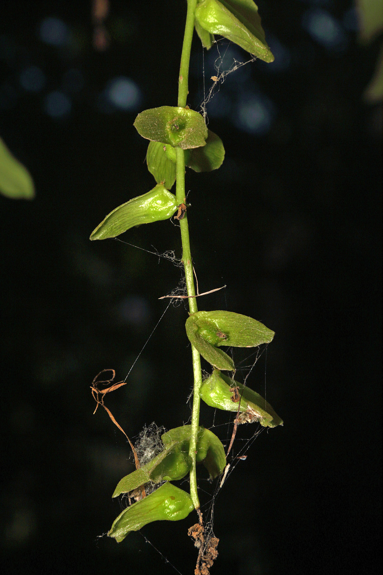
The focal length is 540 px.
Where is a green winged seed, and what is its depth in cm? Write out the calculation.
Location: (176, 458)
Endpoints: (114, 490), (220, 441)
Apparent size = √((220 − 114)² + (490 − 441)²) = 117 px
Actual size ≈ 2.6 cm
Depth = focal length × actual size / apparent size = 540 × 2.6 / 117 = 12.0 cm
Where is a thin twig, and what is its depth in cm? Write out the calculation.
Location: (193, 296)
Endpoints: (159, 299), (225, 286)
Apparent size = √((225 − 159)² + (299 − 286)²) = 67 px
Actual size ≈ 1.6 cm
Depth = focal length × actual size / apparent size = 540 × 1.6 / 67 = 12.9 cm
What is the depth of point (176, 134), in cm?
12.4
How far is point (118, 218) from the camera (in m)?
0.124
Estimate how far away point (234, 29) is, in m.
0.123
